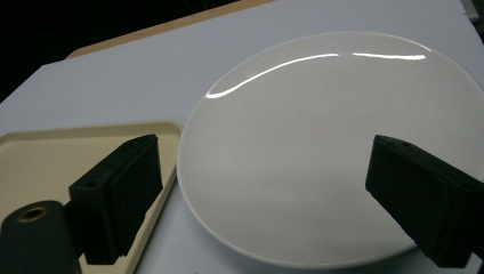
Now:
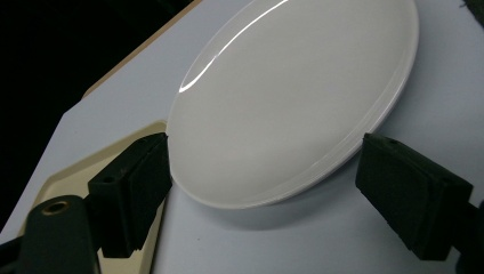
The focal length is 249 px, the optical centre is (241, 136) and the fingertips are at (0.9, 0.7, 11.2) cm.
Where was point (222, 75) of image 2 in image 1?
[256, 96]
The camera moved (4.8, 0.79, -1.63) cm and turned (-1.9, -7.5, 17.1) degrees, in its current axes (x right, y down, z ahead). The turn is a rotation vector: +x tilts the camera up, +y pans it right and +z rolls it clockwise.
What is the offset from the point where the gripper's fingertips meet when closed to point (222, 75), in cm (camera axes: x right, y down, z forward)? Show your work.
Match in image 1: (256, 96)
Lens distortion: small
With the camera's turn undone = (256, 96) rotated by (1.9, 7.5, -17.1) degrees = (275, 79)
Parallax in x = 275 - 222 = 53 px
Pixels from centre = 275 - 241 = 34 px
Depth = (focal length · move right - pixels from centre · move ahead) / parallax = (249 · 4.8 - 34 · (-1.63)) / 53 = (1195.2 - (-55.42)) / 53 = 1250.62 / 53 = 23.6 cm
Right of the camera = (x - centre x) · depth / focal length = (222 - 241) · 23.6 / 249 = -1.8 cm
Down from the camera = (y - centre y) · depth / focal length = (75 - 136) · 23.6 / 249 = -5.8 cm
From the fingertips = (right, down, depth) - fingertips = (-1.8, -5.8, 23.6) - (0.9, 0.7, 11.2) = (-2.7, -6.5, 12.4) cm
Between the fingers? no
